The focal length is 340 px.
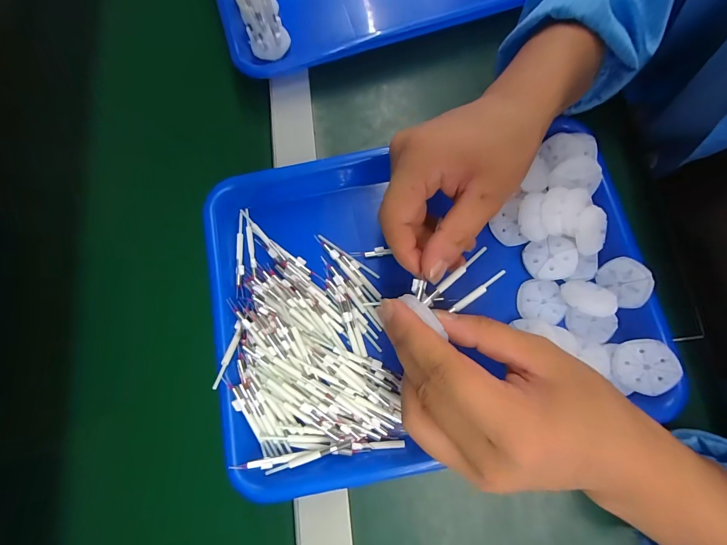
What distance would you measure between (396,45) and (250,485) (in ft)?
1.32

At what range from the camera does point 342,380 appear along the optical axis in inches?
10.27

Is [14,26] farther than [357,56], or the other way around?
[14,26]

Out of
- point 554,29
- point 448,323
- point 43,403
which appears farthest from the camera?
point 43,403

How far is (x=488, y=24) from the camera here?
0.34 meters

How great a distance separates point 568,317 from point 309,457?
22.6 centimetres

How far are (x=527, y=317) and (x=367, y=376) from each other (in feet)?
0.44

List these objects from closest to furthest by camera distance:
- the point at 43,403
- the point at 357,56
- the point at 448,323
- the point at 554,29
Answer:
the point at 448,323, the point at 554,29, the point at 357,56, the point at 43,403

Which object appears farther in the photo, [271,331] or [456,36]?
[456,36]

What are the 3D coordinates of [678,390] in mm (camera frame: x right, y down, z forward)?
(217, 81, 233)

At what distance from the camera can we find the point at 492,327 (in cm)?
19.1

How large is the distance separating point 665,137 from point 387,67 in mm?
250

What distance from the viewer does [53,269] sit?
26.94 inches

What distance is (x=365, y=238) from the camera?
0.29m

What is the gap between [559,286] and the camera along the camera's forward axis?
27.2 cm

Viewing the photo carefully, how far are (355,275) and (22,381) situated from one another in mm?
704

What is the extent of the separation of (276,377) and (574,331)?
0.771 ft

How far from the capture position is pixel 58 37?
1.49 metres

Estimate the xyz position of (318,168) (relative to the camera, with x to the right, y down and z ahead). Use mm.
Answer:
(-38, -88, 285)

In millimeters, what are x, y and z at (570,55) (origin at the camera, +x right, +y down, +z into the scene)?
(139, -145, 226)

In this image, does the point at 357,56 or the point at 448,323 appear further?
the point at 357,56

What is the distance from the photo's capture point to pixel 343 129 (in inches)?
12.81

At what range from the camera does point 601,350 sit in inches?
10.12
